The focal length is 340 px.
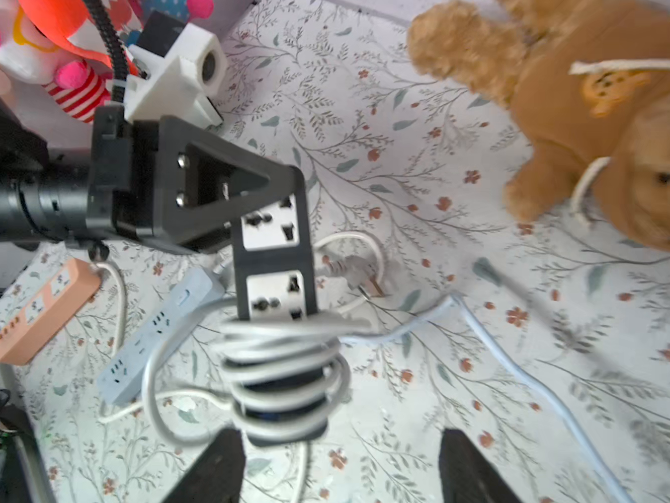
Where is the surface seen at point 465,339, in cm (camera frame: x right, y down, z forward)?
(12.1, 7.5, 30.9)

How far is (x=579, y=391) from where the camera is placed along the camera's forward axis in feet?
0.87

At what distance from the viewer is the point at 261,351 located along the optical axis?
7.21 inches

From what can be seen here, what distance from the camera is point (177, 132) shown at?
0.19 metres

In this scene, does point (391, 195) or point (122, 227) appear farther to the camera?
point (391, 195)

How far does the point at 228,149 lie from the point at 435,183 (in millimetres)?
246

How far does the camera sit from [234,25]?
623 mm

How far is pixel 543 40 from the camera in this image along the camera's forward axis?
306 mm

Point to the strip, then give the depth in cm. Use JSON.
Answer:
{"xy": [272, 281], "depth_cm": 20.3}

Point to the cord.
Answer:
(280, 349)

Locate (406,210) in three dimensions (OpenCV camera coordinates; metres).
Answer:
(0.080, -0.042, 0.375)

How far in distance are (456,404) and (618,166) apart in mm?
218

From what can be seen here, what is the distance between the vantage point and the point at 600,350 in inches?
10.68

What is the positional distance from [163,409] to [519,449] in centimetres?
37.0

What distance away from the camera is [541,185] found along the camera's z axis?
295mm

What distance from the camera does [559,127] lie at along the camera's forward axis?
0.932 ft

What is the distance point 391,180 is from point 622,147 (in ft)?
0.69

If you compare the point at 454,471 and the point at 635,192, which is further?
the point at 635,192

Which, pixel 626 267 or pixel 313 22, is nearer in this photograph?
pixel 626 267
